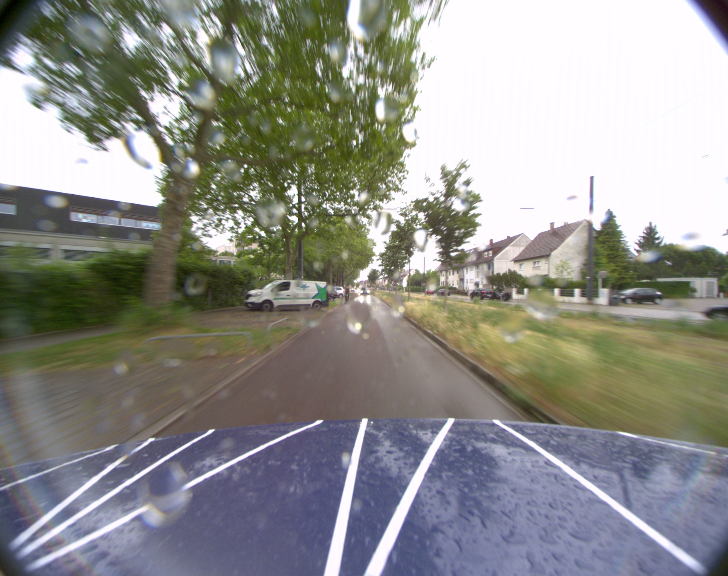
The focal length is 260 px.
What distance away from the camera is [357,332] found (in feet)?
31.8

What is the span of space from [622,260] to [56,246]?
52278 mm

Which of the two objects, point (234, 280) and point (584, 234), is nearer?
point (234, 280)

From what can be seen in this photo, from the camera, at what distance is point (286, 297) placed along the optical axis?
15170 mm

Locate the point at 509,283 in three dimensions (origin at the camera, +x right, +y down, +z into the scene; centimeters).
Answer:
(2022, -104, 3601)

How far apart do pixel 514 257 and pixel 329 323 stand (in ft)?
158

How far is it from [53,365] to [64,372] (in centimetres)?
52

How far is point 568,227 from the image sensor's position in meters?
36.9

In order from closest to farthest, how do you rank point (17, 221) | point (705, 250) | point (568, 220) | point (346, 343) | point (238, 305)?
point (346, 343), point (238, 305), point (17, 221), point (568, 220), point (705, 250)

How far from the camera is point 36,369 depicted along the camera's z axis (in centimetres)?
458

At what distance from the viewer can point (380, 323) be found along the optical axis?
39.5 feet

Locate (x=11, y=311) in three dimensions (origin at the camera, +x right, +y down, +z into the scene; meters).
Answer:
(-8.90, 0.53, 6.43)

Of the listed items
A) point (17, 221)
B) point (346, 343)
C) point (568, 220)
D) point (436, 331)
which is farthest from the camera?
point (568, 220)

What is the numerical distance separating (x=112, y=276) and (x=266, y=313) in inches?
266

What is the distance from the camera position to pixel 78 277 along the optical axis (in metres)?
8.42

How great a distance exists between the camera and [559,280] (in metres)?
28.1

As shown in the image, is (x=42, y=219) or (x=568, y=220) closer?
(x=42, y=219)

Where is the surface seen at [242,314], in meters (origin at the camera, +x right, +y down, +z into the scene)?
(-6.69, 1.27, 13.91)

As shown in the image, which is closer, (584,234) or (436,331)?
(436,331)

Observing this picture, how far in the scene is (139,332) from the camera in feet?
20.3

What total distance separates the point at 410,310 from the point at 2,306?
1251 cm

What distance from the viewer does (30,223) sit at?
29035mm

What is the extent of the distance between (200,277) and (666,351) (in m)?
18.0
